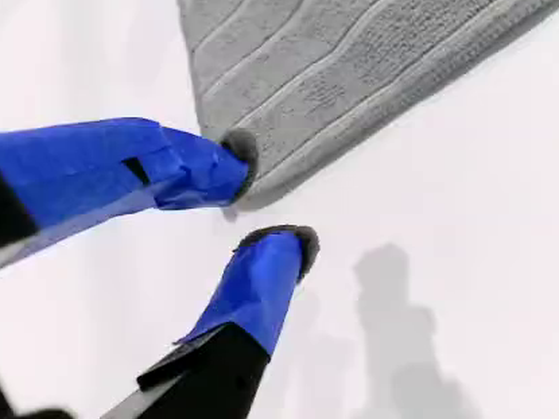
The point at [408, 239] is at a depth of 172 mm.
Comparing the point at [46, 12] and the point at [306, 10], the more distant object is the point at [46, 12].
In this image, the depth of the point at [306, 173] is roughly 199 mm.
